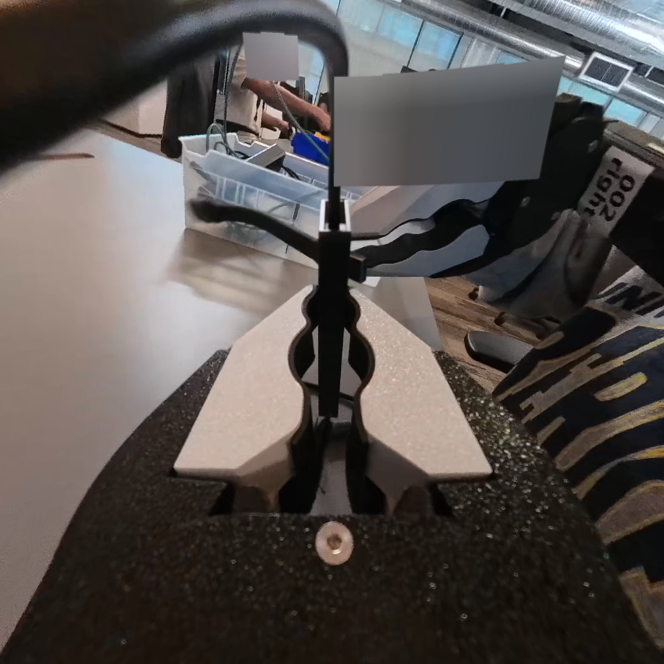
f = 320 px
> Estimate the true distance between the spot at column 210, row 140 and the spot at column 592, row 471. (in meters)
About 0.512 meters
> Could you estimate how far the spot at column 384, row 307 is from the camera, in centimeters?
About 41.1 centimeters
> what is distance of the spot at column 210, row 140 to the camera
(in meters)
About 0.417 meters
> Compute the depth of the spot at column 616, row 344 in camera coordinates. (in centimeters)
About 22.0 centimeters
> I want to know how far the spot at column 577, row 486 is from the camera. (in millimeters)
About 191 millimeters
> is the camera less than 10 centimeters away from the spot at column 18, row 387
Nope
